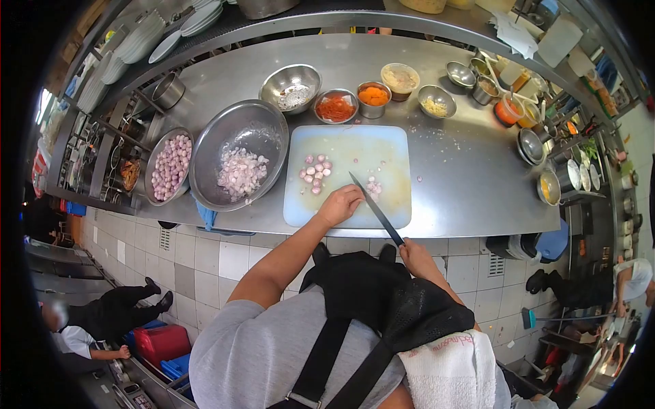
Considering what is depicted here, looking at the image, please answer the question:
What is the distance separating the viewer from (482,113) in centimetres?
73.7

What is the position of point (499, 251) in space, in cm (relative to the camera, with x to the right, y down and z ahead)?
(130.4, 42.7, 140.9)

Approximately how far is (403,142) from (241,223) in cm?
60.3

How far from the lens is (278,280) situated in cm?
40.4

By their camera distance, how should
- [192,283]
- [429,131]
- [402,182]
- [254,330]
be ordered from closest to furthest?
[254,330], [402,182], [429,131], [192,283]

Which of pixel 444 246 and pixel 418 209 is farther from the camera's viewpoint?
pixel 444 246

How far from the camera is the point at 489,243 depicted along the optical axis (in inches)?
55.65

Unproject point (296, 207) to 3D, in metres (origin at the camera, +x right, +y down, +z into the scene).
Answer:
(-0.154, 0.021, 0.628)

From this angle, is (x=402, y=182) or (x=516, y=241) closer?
(x=402, y=182)

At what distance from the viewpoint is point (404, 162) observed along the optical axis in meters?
0.65

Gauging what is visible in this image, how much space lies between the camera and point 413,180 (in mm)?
665

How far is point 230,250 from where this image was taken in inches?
56.98

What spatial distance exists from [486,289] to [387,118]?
1579 mm

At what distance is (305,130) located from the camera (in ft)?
2.19

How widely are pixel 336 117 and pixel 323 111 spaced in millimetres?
52

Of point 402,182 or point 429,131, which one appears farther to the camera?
point 429,131

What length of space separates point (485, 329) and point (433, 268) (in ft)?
5.35

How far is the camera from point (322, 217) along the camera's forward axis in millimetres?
541

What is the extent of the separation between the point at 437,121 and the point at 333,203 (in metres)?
0.52

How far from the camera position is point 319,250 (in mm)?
1409

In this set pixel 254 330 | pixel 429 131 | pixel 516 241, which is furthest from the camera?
pixel 516 241

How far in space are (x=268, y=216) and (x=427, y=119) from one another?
2.206ft

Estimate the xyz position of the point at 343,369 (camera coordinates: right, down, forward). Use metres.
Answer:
(-0.003, 0.160, 0.152)
